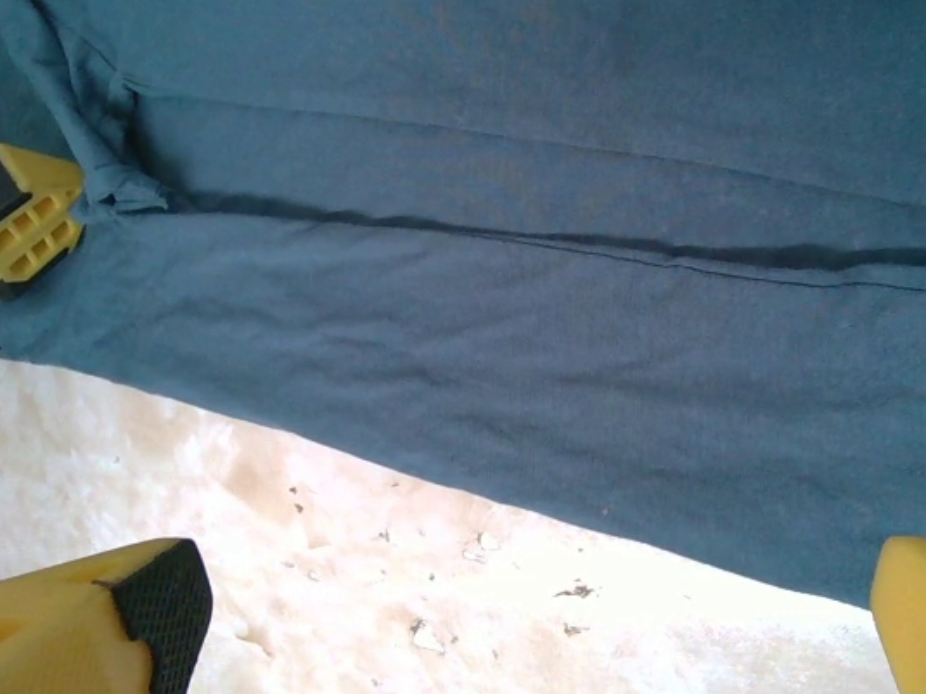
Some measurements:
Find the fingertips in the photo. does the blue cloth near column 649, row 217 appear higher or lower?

higher

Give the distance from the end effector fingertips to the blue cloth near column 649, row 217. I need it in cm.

14.3cm

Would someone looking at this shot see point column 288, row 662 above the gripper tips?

no

